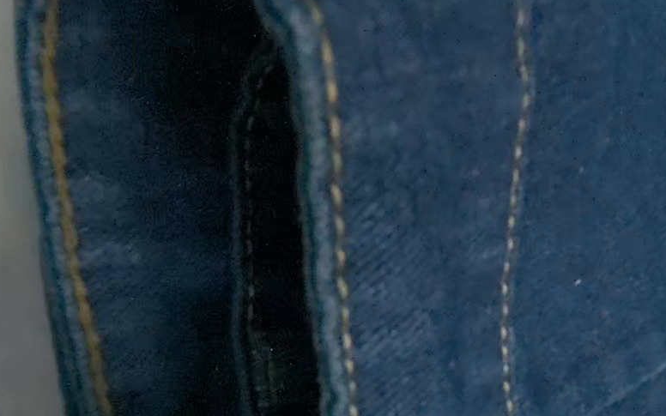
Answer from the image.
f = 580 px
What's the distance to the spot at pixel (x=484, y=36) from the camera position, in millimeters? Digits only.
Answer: 85
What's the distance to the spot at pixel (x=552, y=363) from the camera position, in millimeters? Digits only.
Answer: 118
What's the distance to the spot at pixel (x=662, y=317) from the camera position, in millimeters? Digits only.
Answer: 137
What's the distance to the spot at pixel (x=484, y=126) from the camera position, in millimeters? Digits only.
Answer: 87
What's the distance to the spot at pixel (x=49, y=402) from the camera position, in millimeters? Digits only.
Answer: 109
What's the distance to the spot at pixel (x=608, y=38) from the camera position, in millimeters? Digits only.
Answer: 139
